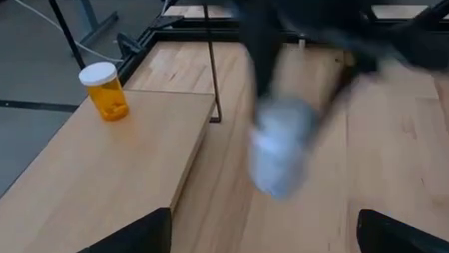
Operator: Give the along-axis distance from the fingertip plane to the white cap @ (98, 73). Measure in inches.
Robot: 12.5 in.
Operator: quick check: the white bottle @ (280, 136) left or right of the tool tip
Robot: Right for the white bottle @ (280, 136).
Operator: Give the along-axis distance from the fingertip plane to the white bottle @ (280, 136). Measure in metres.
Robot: Around 0.143 m forward.
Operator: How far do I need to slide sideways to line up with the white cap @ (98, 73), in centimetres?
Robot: 18.9 cm left.
